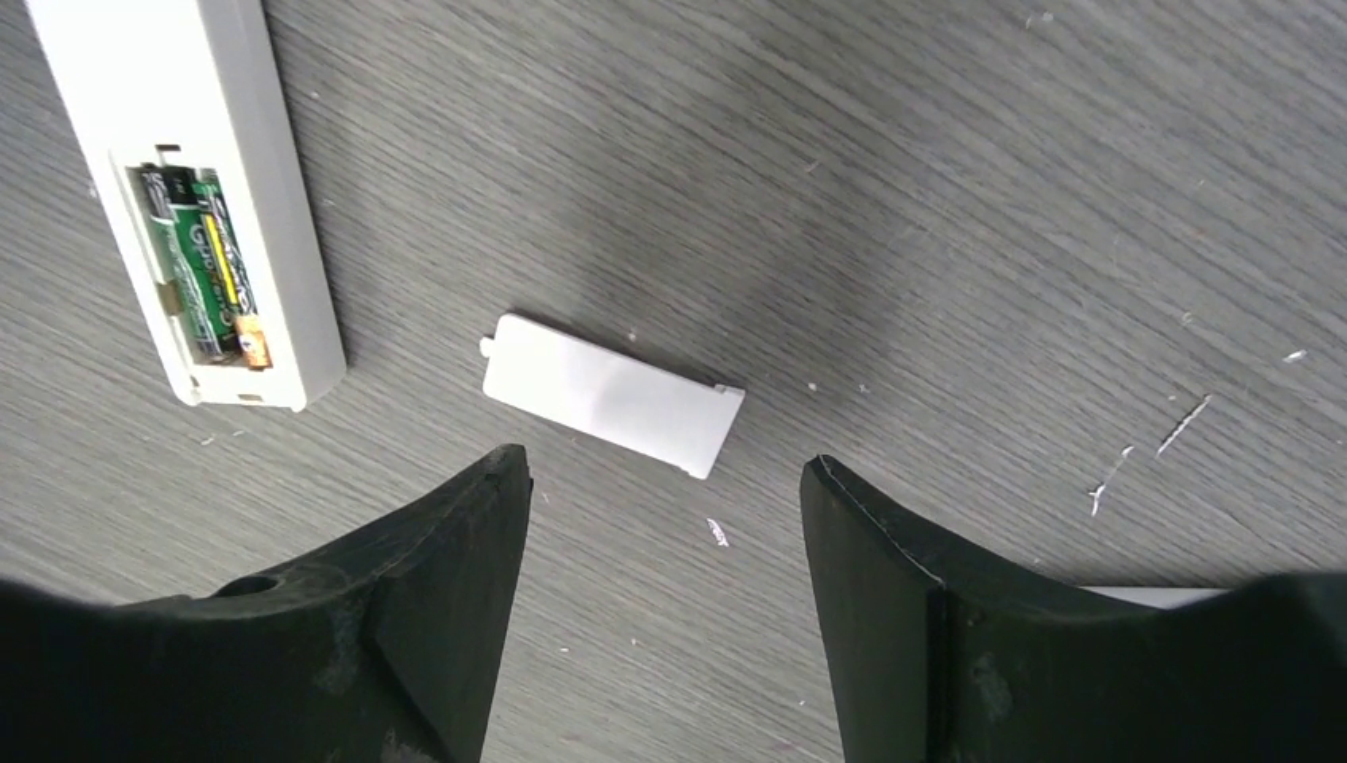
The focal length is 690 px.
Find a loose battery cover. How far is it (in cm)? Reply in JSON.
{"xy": [612, 395], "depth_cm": 17.0}
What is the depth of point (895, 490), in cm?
17.6
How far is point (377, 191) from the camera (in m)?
0.157
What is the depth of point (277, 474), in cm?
20.0
